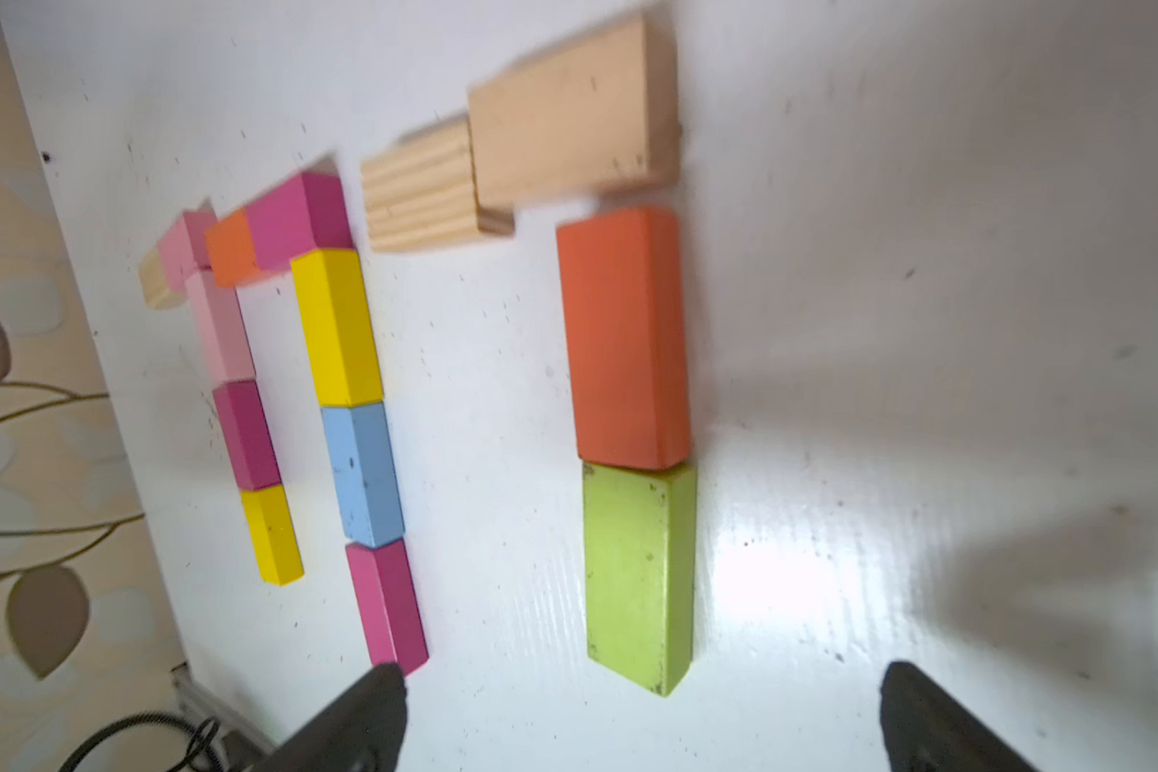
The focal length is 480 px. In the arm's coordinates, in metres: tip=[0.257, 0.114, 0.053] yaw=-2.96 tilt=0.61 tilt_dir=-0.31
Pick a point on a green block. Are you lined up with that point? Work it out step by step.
Green block: at (638, 574)
Spot straight below the gripper: (732, 582)
Error right in the picture ~ -0.022 m
Error up in the picture ~ 0.003 m
Picture right, in the arm's axes = (cos(yaw), sin(yaw)) = (cos(-2.96), sin(-2.96)) = (-0.984, -0.181)
Picture up, in the arm's axes = (-sin(yaw), cos(yaw)) = (0.181, -0.984)
Move = error right * picture right + error up * picture up = -0.022 * (-0.984, -0.181) + 0.003 * (0.181, -0.984) = (0.022, 0.001) m
Target = tip + move = (0.257, 0.114) + (0.022, 0.001) = (0.279, 0.115) m
Distance to move = sqrt(0.022**2 + 0.001**2) = 0.022 m
Lined up (within 0.02 m)? 0.022 >= 0.02, so no
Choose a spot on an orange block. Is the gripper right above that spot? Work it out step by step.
Orange block: at (626, 333)
Spot straight below the gripper: (732, 582)
Error right in the picture ~ -0.024 m
Error up in the picture ~ 0.065 m
Picture right, in the arm's axes = (cos(yaw), sin(yaw)) = (cos(-2.96), sin(-2.96)) = (-0.984, -0.181)
Picture up, in the arm's axes = (-sin(yaw), cos(yaw)) = (0.181, -0.984)
Move = error right * picture right + error up * picture up = -0.024 * (-0.984, -0.181) + 0.065 * (0.181, -0.984) = (0.035, -0.060) m
Target = tip + move = (0.257, 0.114) + (0.035, -0.060) = (0.292, 0.054) m
Distance to move = sqrt(0.035**2 + (-0.060)**2) = 0.069 m
Lined up (within 0.02 m)? 0.069 >= 0.02, so no
